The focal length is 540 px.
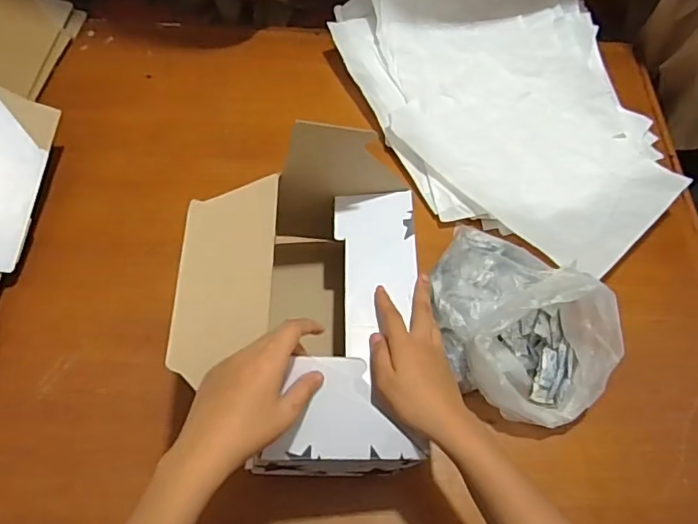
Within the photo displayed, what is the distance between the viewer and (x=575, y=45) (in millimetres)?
829

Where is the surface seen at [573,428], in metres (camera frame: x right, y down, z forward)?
(0.241, 0.178, 0.580)

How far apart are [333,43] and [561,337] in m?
0.520

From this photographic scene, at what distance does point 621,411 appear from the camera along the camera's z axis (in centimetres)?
59.5

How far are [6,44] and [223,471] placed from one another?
73.5 centimetres

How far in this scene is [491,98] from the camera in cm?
77.6

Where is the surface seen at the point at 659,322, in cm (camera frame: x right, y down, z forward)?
(37.6, 7.4, 65.6)

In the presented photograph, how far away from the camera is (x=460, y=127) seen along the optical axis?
29.38 inches

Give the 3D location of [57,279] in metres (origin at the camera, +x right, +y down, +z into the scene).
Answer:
(-0.342, 0.020, 0.636)

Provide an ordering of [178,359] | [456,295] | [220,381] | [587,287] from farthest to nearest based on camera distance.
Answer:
[456,295]
[587,287]
[178,359]
[220,381]

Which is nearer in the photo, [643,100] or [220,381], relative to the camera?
[220,381]

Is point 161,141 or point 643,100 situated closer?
point 161,141

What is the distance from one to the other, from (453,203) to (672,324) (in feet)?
0.990

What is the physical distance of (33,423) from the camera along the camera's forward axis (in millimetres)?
562

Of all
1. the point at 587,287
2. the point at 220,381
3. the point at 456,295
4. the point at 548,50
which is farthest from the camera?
the point at 548,50

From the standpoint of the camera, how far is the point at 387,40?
80.9 cm

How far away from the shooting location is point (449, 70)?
801mm

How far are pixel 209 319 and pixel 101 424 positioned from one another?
0.222 metres

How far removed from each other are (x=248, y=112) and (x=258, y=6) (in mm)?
267

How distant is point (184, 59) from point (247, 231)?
0.446 meters

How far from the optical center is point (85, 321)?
62.1 centimetres

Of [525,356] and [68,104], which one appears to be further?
[68,104]

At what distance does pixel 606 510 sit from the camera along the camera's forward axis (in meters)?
0.550
